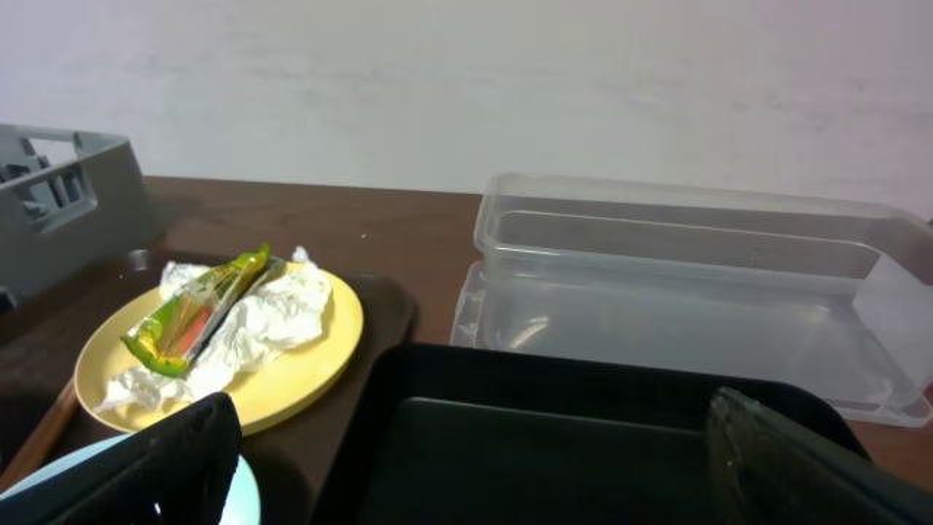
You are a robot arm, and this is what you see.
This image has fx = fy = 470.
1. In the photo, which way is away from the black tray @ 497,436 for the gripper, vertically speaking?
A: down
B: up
B: up
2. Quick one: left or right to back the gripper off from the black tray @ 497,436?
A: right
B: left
B: left
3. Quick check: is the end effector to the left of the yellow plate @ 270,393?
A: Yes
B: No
B: No
